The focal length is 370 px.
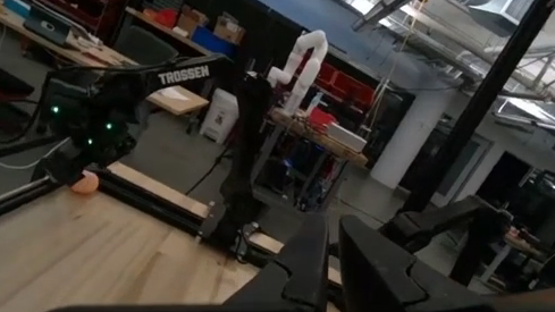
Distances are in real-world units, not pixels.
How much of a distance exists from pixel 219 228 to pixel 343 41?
15.208 feet

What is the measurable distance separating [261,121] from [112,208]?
38.4 cm

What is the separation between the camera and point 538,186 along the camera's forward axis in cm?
477.2

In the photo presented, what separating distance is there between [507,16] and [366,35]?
2079 mm

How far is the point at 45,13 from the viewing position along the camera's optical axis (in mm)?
2128

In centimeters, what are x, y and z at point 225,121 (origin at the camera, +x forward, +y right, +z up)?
(457.1, -63.0, 41.1)

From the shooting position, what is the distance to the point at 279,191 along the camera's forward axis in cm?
347.7

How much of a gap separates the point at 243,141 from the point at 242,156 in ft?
0.12

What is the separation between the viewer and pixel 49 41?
7.022 ft

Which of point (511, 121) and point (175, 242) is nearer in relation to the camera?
point (175, 242)

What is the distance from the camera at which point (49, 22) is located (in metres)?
2.12

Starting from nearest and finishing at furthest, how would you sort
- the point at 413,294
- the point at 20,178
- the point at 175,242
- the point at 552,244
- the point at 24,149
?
the point at 413,294 → the point at 175,242 → the point at 20,178 → the point at 24,149 → the point at 552,244

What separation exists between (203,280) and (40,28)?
2034 mm

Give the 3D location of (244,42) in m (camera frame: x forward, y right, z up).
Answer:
(4.801, -0.413, 1.447)

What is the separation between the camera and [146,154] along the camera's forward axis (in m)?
3.37

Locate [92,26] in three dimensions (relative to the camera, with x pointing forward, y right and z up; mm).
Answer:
(4126, -1984, 1388)

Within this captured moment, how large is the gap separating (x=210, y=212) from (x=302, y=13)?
455.0 cm

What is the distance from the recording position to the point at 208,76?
0.71 meters

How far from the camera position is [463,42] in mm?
4207

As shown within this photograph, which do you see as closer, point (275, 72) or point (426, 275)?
point (426, 275)

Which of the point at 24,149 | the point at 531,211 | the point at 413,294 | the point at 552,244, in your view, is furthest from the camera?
the point at 531,211

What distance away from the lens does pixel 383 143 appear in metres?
5.56

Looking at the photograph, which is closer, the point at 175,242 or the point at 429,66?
the point at 175,242
